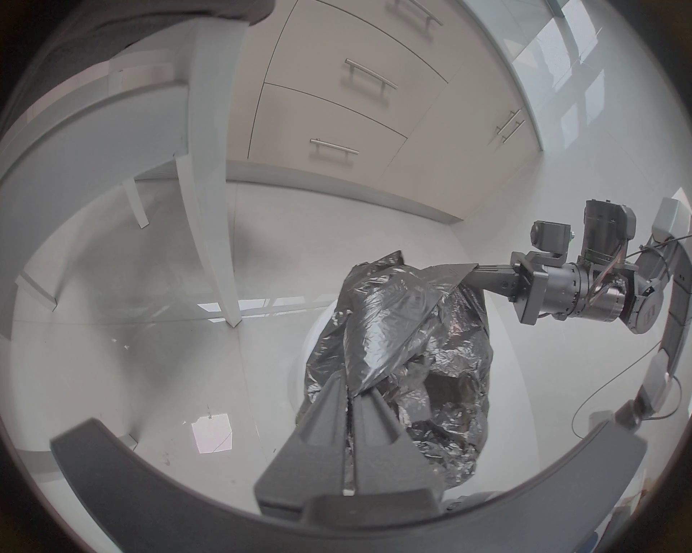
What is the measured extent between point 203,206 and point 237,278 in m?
0.331

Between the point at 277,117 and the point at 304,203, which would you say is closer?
the point at 277,117

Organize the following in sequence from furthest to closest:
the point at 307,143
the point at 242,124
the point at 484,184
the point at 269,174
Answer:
the point at 484,184 → the point at 269,174 → the point at 307,143 → the point at 242,124

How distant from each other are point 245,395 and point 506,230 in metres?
1.334

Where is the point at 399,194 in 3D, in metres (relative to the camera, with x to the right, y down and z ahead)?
(0.233, -0.357, 0.750)

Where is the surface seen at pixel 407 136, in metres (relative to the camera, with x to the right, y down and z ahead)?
(0.201, -0.457, 0.502)

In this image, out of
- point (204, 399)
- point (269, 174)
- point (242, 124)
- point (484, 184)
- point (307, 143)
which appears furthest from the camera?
point (484, 184)

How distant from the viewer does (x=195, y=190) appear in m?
0.093

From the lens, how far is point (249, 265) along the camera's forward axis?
428 mm

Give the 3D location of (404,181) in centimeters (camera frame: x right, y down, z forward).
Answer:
(23.9, -38.6, 68.4)

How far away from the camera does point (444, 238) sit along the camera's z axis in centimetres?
103.2

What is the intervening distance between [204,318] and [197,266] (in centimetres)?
13.0

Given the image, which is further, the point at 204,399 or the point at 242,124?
the point at 242,124

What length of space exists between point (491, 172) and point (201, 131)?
1.132m

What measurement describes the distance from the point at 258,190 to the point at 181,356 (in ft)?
1.775

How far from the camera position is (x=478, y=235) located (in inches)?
39.69

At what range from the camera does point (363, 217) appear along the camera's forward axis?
0.746 meters

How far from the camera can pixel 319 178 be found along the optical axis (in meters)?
0.645

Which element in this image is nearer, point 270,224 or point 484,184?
point 270,224

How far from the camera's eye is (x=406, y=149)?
55.1cm

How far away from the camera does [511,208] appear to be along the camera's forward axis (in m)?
0.807

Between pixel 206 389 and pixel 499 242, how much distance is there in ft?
4.515

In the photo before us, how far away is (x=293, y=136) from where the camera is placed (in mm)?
428
